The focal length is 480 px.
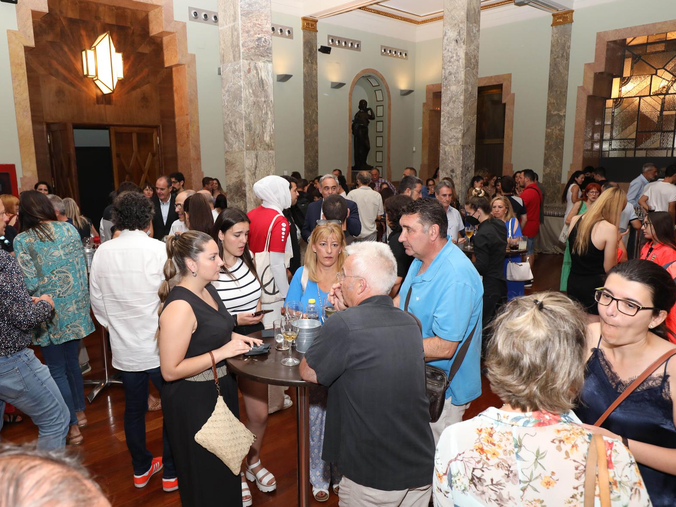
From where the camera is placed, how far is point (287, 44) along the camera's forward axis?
35.1 feet

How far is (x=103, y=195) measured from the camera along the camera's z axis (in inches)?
400

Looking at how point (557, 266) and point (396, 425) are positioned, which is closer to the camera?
point (396, 425)

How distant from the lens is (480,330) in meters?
2.40

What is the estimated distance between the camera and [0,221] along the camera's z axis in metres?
2.30

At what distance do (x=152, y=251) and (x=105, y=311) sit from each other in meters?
0.50

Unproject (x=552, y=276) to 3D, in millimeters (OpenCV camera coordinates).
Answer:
(3506, 378, 8145)

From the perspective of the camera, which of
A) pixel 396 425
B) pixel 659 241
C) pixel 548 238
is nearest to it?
pixel 396 425

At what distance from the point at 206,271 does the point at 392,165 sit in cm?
1248

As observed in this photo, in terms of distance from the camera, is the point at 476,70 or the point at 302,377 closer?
the point at 302,377

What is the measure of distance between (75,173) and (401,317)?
30.7ft

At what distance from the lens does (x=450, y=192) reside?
18.8 feet

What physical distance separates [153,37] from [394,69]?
656 cm

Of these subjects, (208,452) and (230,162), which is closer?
(208,452)

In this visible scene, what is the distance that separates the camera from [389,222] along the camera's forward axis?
4.60m

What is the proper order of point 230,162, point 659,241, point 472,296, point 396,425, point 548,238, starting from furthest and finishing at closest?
1. point 548,238
2. point 230,162
3. point 659,241
4. point 472,296
5. point 396,425

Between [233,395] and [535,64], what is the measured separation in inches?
491

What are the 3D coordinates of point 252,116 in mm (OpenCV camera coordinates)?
(-959, -1527, 5306)

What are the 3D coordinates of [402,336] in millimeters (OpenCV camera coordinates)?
(227, 297, 1742)

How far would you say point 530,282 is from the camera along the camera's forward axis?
5585 millimetres

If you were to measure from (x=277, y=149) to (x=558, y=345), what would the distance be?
32.7ft

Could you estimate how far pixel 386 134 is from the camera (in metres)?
13.9

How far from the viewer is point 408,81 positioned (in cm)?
1415
